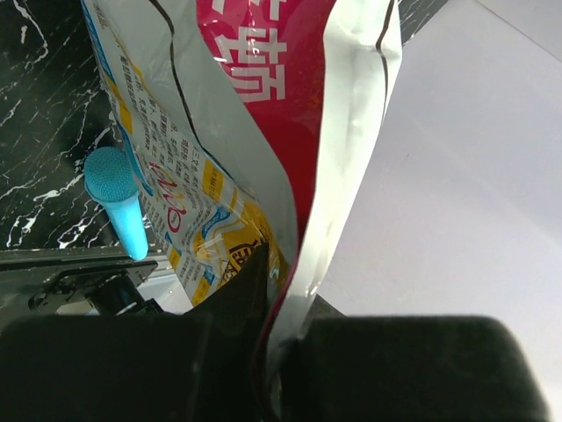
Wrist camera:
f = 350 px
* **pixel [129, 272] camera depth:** 0.548 m.
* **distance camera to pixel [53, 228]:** 0.353 m.
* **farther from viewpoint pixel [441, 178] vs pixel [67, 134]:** Pixel [441, 178].
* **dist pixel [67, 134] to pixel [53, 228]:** 0.125 m.
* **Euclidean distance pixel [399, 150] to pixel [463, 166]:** 0.121 m.
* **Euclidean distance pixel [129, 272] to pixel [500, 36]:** 0.794 m.
